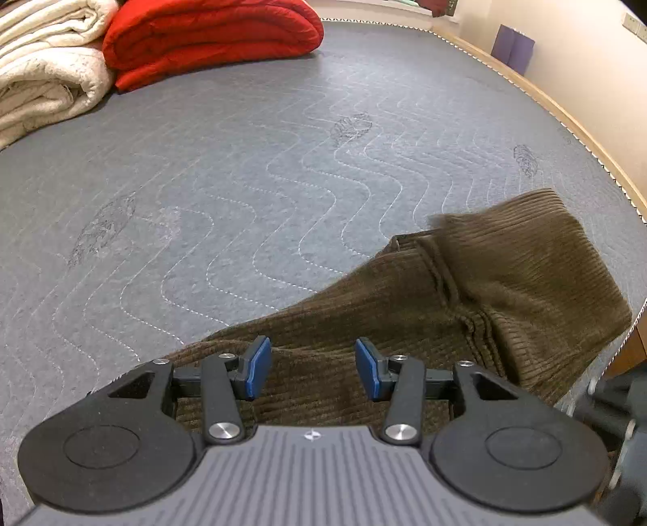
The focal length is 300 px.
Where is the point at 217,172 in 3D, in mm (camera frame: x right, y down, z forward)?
(-150, -141, 430)

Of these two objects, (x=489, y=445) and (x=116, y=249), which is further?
(x=116, y=249)

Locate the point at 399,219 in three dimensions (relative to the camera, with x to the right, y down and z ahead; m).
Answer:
(0.110, -0.065, 0.404)

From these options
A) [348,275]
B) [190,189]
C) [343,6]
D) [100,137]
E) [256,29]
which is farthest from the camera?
[343,6]

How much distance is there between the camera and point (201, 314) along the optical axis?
307 millimetres

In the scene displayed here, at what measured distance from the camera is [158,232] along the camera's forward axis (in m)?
0.362

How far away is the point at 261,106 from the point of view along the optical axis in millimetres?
557

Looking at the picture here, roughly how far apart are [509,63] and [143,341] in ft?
6.229

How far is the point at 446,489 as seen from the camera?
1.68 inches

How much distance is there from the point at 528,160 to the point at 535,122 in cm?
36.3

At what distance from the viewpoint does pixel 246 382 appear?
0.303 ft

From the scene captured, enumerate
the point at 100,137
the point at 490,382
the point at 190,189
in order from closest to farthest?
1. the point at 490,382
2. the point at 190,189
3. the point at 100,137

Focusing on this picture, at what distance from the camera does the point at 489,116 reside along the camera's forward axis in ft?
2.194

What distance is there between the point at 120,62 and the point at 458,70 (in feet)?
3.689

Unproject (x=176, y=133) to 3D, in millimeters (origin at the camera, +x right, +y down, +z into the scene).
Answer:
(-263, -250, 493)

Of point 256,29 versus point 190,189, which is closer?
point 190,189

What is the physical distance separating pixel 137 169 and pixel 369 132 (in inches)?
16.43

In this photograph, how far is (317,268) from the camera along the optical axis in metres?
0.350

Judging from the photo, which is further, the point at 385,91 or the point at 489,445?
the point at 385,91

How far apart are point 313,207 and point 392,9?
1486 millimetres

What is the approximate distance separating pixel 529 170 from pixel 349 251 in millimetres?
507

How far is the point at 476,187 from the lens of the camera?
18.43 inches

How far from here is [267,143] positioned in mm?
480
